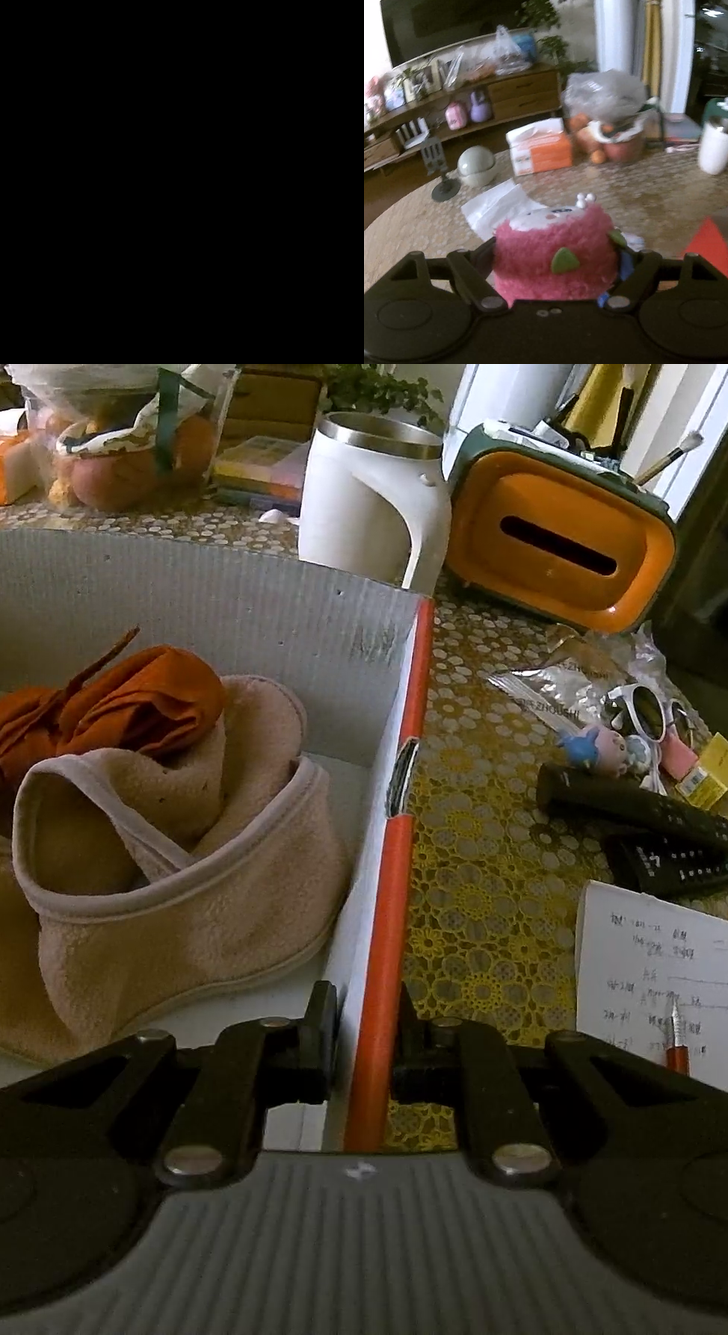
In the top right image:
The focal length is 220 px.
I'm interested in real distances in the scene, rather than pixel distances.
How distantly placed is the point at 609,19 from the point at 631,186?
4.807ft

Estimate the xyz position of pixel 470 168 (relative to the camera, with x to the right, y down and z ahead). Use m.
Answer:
(-0.158, -0.030, 0.430)

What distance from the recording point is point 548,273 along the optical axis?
10.2 cm

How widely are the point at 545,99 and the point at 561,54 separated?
0.418 metres

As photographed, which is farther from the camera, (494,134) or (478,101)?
(494,134)

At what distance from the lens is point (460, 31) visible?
48.33 inches

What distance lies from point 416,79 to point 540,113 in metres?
1.064

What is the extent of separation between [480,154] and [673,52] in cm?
159.2

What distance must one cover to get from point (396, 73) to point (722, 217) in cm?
203.6

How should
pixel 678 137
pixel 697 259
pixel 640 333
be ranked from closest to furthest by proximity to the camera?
1. pixel 640 333
2. pixel 697 259
3. pixel 678 137

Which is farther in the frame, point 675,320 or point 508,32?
point 508,32

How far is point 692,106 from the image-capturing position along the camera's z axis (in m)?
1.831

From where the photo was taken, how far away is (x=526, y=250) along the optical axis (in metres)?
0.108

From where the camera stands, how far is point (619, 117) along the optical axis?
384 mm

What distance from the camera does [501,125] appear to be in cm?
162.4

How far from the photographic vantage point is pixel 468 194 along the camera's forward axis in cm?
46.4

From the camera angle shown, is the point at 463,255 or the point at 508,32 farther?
the point at 508,32

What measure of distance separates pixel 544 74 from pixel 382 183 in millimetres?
1566

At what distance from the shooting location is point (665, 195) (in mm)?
393

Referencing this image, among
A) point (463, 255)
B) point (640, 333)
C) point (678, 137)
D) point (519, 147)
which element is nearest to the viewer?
point (640, 333)

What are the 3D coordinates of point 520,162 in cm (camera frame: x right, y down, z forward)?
(-5.6, -4.3, 45.8)

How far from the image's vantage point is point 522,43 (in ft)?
4.713

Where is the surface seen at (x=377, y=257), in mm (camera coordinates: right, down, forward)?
(-381, 162, 347)
